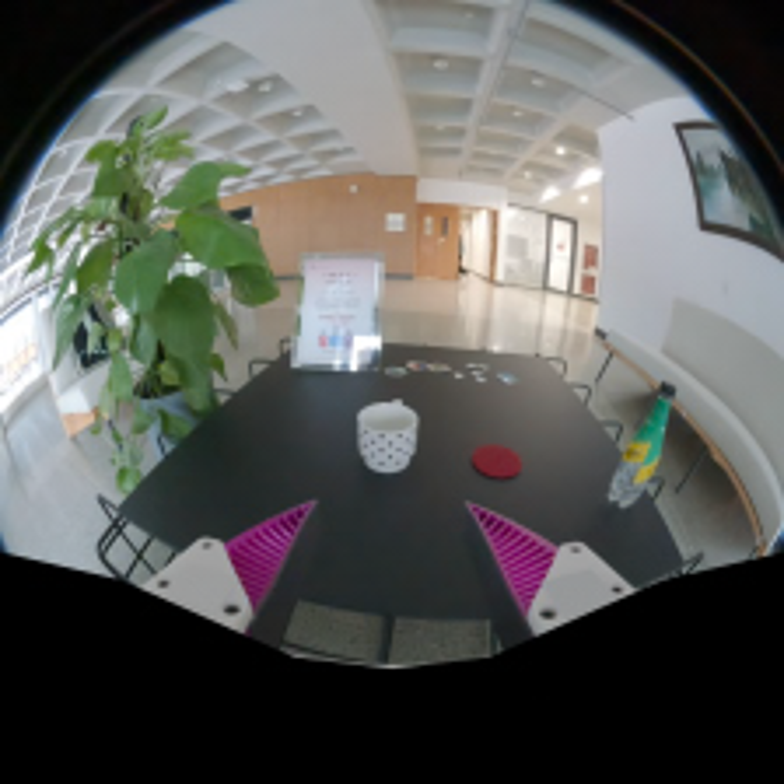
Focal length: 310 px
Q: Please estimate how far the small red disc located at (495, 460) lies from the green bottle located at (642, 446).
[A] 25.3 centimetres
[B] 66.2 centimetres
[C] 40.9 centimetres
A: A
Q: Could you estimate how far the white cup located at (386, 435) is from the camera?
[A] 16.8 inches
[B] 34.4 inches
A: A
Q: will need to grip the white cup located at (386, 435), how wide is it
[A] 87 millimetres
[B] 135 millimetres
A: A
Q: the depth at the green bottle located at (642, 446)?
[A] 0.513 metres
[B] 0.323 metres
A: B
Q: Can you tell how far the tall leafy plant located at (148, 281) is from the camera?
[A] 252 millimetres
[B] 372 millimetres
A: B
